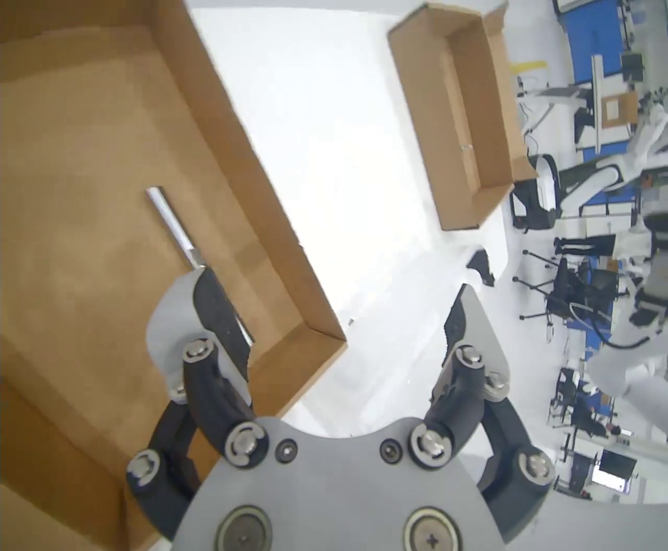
Along the camera's viewing axis, the rod at (171, 224) is 21 cm out.
In this image, the depth of the point at (212, 120) is roughly 21 cm.
Measured from the camera, the farther of the point at (388, 14) and the point at (194, 99) is the point at (388, 14).
The camera is separated from the point at (92, 478) by 16 cm.
